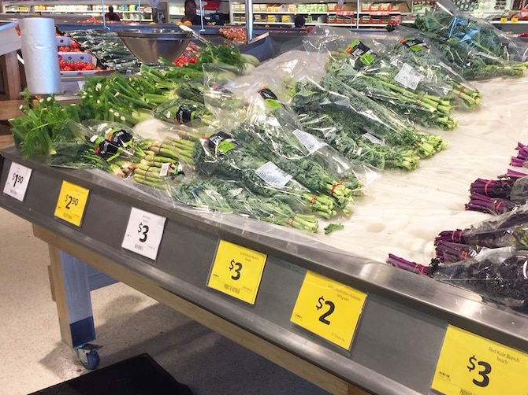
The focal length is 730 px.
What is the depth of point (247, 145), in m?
1.75
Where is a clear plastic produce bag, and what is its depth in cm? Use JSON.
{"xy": [476, 44], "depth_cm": 244.4}
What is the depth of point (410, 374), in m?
1.28
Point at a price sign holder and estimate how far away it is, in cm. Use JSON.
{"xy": [485, 375], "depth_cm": 121.7}
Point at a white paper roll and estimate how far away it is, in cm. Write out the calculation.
Pixel: (40, 56)
Opposite edges: (35, 17), (46, 94)
Apparent size = sqrt((46 - 35)**2 + (94 - 17)**2) = 78 px
Physical size ~ 27.0 cm
Distance from the camera = focal length * physical size / apparent size = 730 * 27.0 / 78 = 252.7 cm
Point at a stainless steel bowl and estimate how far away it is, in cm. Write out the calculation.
Pixel: (155, 42)
Opposite edges: (121, 41), (188, 43)
Apparent size = sqrt((188 - 121)**2 + (43 - 41)**2) = 67 px
Physical size ~ 32.6 cm
Distance from the camera = focal length * physical size / apparent size = 730 * 32.6 / 67 = 355.2 cm
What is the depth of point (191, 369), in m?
2.42
